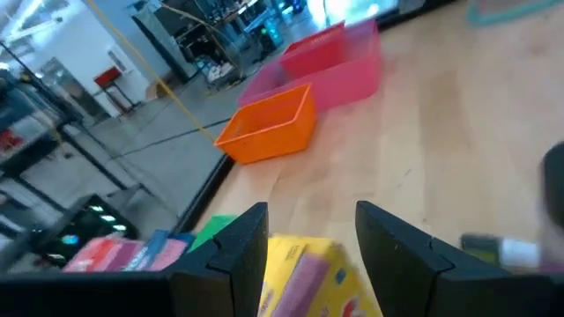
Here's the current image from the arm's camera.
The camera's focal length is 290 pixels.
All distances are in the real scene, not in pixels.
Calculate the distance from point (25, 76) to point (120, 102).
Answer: Roughly 4.05 meters
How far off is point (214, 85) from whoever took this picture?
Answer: Roughly 4.76 meters
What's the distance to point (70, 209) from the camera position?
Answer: Roughly 2.11 meters
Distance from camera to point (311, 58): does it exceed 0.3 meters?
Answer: Yes
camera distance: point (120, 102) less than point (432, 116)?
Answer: No
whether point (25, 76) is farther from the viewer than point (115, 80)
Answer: No
